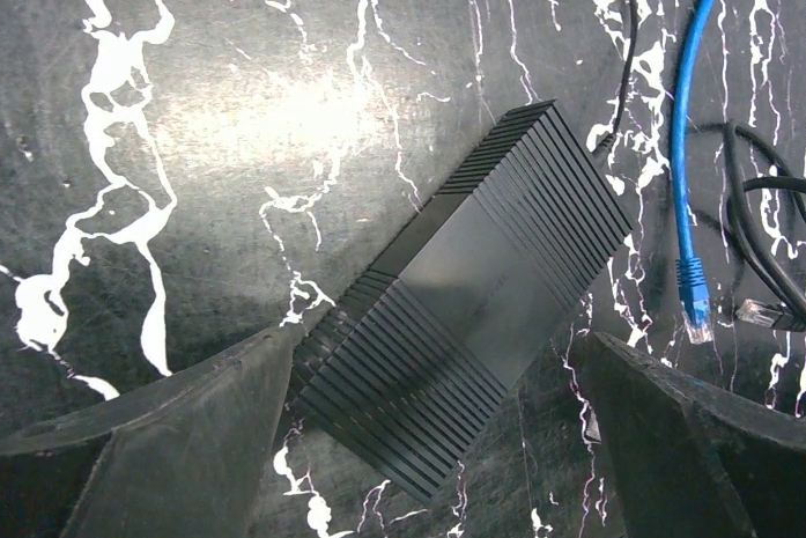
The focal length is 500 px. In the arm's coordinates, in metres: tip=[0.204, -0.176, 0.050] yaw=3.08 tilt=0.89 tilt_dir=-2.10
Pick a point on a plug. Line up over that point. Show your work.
Plug: at (693, 289)
Where the gripper would land: (410, 331)
Error right in the image ≈ 0.160 m
Error up in the image ≈ 0.004 m
Image right, in the arm's axes = (cos(yaw), sin(yaw)) = (cos(3.08), sin(3.08)) = (-0.998, 0.062)
Image up, in the arm's axes = (-sin(yaw), cos(yaw)) = (-0.062, -0.998)
Move = error right · image right + error up · image up = 0.160 · (-0.998, 0.062) + 0.004 · (-0.062, -0.998) = (-0.160, 0.006) m
Goal = tip + move = (0.204, -0.176) + (-0.160, 0.006) = (0.044, -0.170) m
Distance to move = √((-0.160)² + 0.006²) = 0.160 m
Lined up to begin with (within 0.02 m)? 0.160 ≥ 0.02, so no
